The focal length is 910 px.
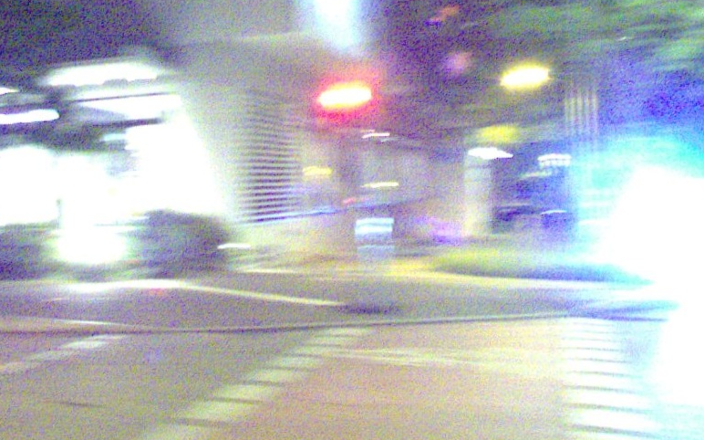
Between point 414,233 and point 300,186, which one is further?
point 414,233

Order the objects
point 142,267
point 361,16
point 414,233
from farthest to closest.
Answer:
point 414,233 > point 361,16 > point 142,267

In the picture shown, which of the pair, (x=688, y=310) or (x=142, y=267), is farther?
(x=142, y=267)

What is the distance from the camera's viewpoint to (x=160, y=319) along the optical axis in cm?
1108

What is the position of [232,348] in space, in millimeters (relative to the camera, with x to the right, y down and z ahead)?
(-1203, 1259, 9150)

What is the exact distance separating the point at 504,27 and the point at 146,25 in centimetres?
1040

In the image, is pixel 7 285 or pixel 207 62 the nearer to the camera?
pixel 7 285

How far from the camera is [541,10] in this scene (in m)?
31.2

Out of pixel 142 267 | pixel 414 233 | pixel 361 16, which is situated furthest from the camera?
pixel 414 233

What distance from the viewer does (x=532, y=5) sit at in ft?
98.5

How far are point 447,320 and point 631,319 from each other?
228 cm

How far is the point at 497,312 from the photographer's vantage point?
1195 cm

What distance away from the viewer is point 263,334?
34.4 ft

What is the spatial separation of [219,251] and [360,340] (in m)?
9.10

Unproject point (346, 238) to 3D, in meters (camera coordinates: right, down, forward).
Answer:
(-0.31, 0.70, 35.32)

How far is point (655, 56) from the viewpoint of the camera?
28902 millimetres

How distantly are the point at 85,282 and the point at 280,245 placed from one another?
13313 millimetres

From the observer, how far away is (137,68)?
21.1 metres

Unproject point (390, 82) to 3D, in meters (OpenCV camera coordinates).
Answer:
(1.34, -4.90, 34.25)

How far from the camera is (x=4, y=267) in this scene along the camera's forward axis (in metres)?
13.4

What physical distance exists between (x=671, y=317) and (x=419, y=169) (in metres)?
42.1

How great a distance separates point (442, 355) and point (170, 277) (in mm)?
7305

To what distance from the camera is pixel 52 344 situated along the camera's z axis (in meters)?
9.48
